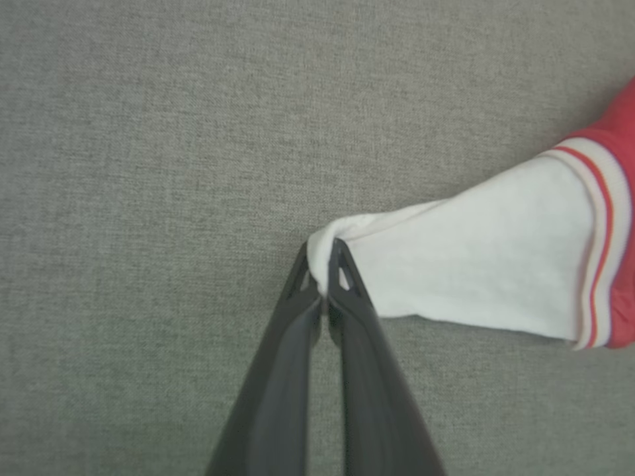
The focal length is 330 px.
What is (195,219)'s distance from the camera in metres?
0.120

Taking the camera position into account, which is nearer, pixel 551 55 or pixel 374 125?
pixel 374 125

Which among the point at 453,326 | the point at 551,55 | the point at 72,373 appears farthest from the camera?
the point at 551,55

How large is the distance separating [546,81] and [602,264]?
0.328ft

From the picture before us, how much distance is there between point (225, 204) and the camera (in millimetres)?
123

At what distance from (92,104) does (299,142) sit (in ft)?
0.269

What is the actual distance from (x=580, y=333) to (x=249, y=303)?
0.452ft

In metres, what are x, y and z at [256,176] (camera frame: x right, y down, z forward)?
(-0.024, -0.024, 0.127)

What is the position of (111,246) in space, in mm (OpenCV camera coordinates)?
(-74, 3, 114)

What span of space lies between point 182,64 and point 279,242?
8.4 centimetres

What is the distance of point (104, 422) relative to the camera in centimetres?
10.8

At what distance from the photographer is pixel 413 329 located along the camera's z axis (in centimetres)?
13.2

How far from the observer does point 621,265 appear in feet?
0.411

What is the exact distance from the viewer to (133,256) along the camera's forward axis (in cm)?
11.5

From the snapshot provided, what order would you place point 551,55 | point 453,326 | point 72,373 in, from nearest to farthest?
1. point 72,373
2. point 453,326
3. point 551,55

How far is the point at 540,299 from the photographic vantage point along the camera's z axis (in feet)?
0.433

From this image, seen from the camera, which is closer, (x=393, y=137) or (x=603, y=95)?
(x=393, y=137)

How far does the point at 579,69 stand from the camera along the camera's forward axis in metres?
0.171

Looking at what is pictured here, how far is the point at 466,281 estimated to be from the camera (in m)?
0.127

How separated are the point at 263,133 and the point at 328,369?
0.097m

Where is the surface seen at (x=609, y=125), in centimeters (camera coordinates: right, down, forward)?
(12.5, -4.8, 13.4)

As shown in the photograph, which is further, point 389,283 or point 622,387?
point 622,387
